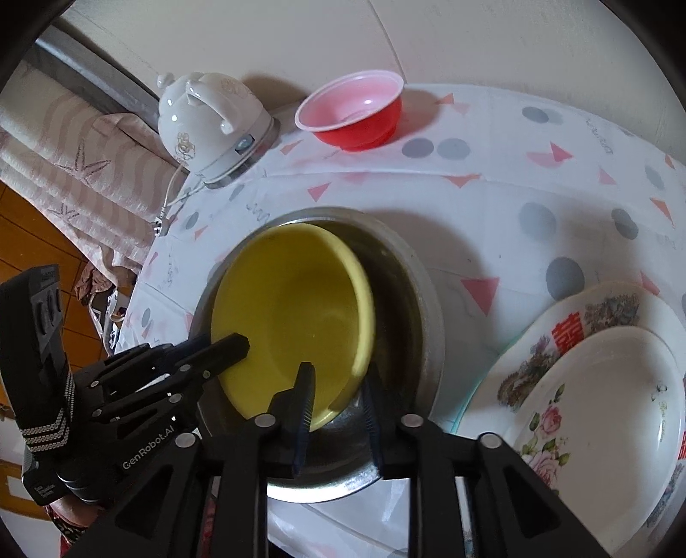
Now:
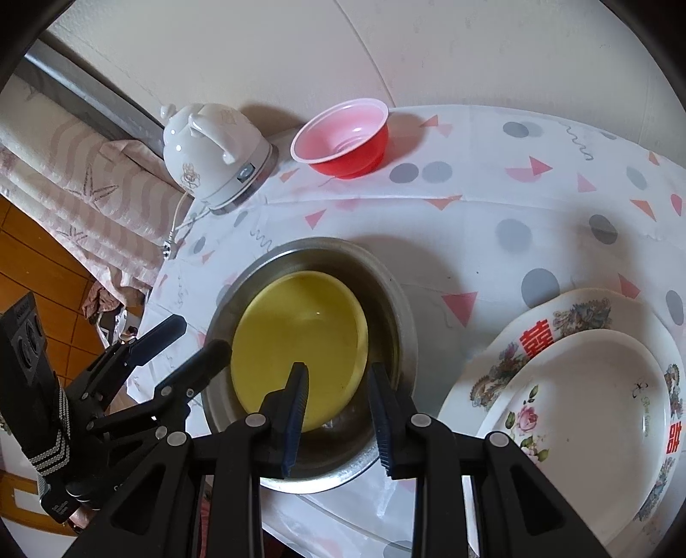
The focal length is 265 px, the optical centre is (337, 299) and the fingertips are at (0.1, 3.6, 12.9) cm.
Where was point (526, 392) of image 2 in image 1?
[552, 390]
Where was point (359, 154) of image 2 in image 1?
[369, 125]
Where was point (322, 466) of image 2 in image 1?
[328, 473]
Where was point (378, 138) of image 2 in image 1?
[390, 110]
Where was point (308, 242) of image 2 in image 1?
[313, 212]
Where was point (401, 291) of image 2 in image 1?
[423, 271]
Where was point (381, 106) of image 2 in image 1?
[396, 78]
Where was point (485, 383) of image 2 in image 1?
[514, 380]
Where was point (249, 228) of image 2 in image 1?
[245, 201]
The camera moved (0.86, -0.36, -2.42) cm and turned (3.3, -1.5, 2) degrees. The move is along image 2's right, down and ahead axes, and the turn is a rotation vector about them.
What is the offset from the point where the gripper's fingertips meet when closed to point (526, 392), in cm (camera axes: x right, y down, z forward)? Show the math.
Match in image 1: (552, 390)
Lens distortion: too large to triangulate
Estimated depth ≈ 11.5 cm
Right of the camera ≈ 10.7 cm
Down from the camera ≈ 5.3 cm
From the fingertips = (right, down, depth) − fingertips = (10.7, 5.3, 11.5) − (0.1, 3.6, 12.9) = (10.6, 1.7, -1.4) cm
Between the fingers? no
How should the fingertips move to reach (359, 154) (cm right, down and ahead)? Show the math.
Match in image 1: (369, 125)
Lens distortion: too large to triangulate
Estimated depth ≈ 22.2 cm
Right of the camera ≈ 2.1 cm
Down from the camera ≈ -13.6 cm
From the fingertips = (right, down, depth) − fingertips = (2.1, -13.6, 22.2) − (0.1, 3.6, 12.9) = (2.0, -17.2, 9.3) cm
Between the fingers? no
